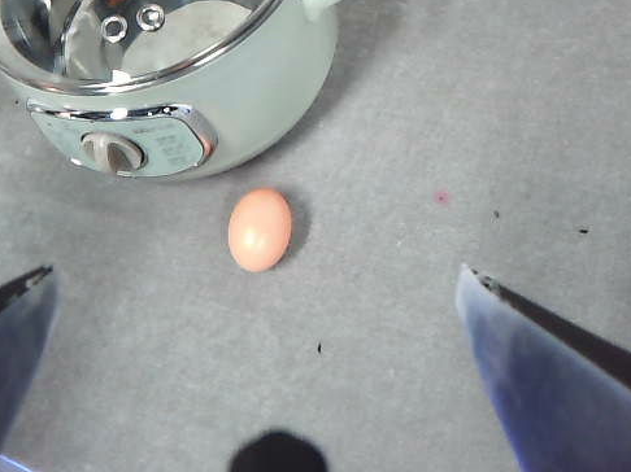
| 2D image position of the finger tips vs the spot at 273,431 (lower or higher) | higher |
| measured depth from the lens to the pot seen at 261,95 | 37.6 centimetres |
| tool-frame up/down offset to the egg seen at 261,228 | down by 10.2 centimetres |
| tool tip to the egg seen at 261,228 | 24.9 centimetres |
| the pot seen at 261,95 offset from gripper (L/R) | left by 0.6 centimetres |
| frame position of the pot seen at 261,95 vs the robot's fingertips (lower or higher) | higher |
